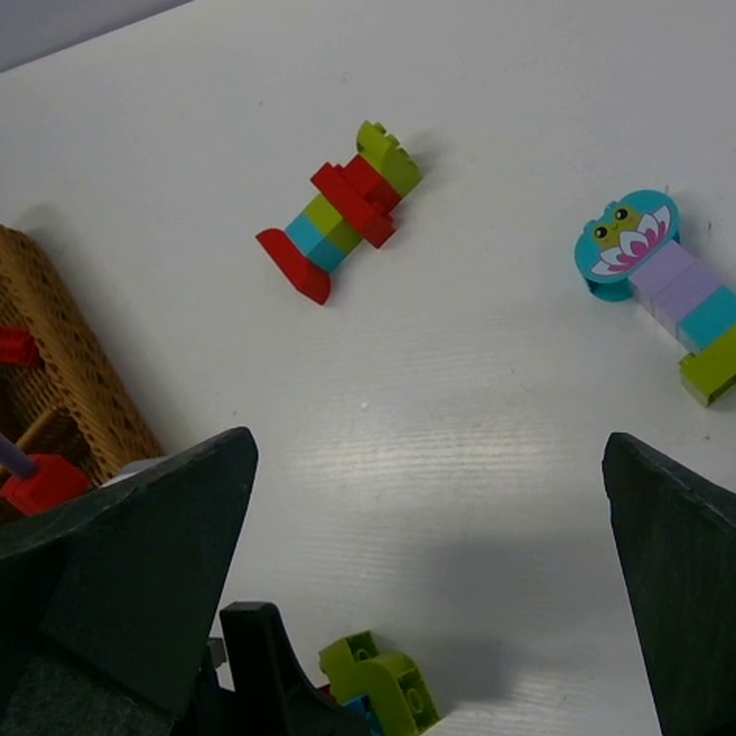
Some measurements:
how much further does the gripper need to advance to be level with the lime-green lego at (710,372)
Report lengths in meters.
In the pointing direction, the distance still to close between the jaws and the lime-green lego at (710,372) is 0.115 meters.
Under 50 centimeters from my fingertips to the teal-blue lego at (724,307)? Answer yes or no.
Yes.
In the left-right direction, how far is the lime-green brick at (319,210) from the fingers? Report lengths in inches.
Seen from the wrist camera, the lime-green brick at (319,210) is offset from the fingertips by 3.4 inches left.
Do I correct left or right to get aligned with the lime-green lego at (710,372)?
To reach the lime-green lego at (710,372), the hand has to go right.
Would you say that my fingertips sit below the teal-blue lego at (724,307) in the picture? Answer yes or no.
Yes.
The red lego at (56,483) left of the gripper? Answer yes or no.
Yes.
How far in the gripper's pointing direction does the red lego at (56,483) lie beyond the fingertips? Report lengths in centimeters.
Projected onto the approach axis, the distance from the fingertips to the red lego at (56,483) comes to 2.6 centimeters.
